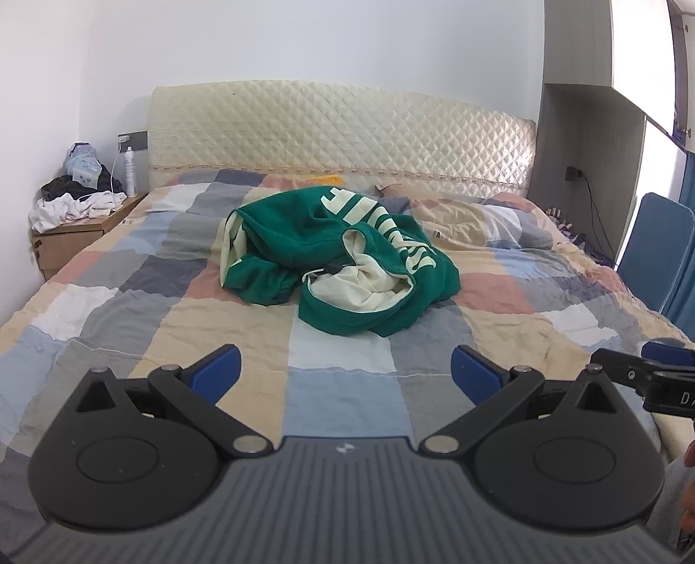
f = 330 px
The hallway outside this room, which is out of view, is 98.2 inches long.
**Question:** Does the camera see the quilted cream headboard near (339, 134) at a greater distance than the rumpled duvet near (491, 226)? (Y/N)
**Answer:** Y

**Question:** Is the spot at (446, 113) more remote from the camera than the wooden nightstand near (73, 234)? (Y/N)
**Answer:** Y

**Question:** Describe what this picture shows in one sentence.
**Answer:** A gripper with two dark arms and blue pads faces a bed with a patchwork-patterned cover, on which a crumpled green and cream garment lies in front of a quilted headboard.

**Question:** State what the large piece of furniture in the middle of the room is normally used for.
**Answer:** Sleeping and resting.

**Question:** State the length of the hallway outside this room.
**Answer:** The hallway is 98.2 inches long.

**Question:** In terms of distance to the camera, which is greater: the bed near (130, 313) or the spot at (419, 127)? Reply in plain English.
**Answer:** Given the bed near (130, 313) and the spot at (419, 127), the farther one from the lens is the spot at (419, 127).

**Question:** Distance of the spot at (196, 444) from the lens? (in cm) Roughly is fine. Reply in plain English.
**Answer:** From the lens, the spot at (196, 444) is about 6 cm away.

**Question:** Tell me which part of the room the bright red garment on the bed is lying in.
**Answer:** The garment on the bed is green and cream, not bright red, and it lies near the middle of the bed.

